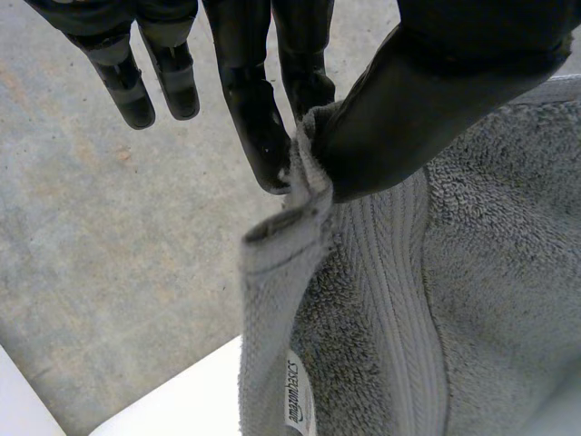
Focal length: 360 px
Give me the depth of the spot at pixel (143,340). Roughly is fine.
26 in
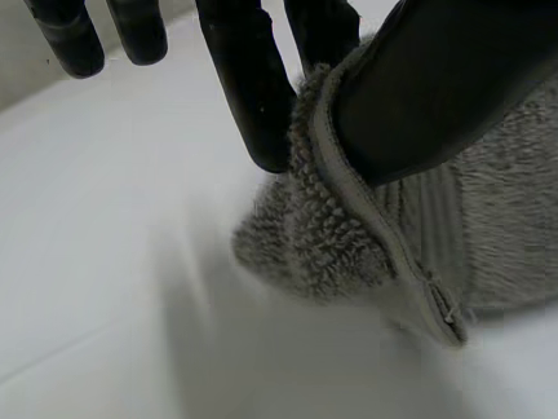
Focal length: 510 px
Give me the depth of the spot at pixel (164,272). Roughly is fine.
10 in
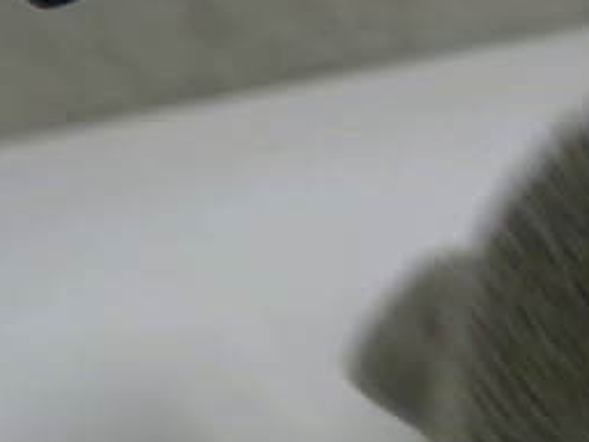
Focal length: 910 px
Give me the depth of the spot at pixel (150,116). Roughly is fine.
26 in
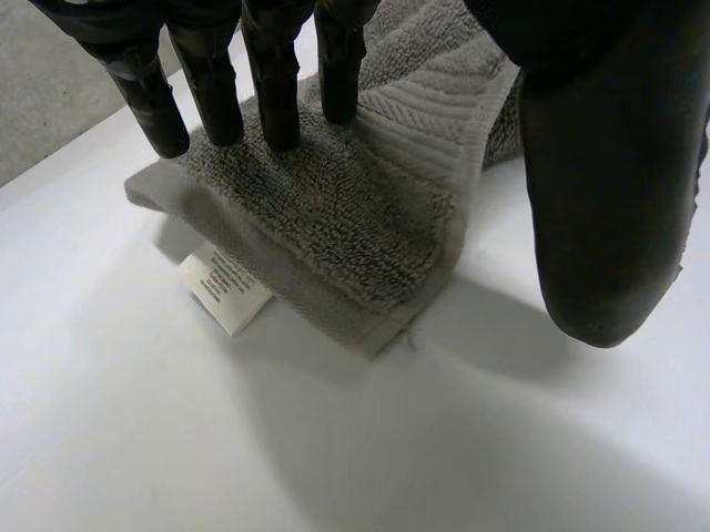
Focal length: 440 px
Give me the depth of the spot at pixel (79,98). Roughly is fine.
23 in
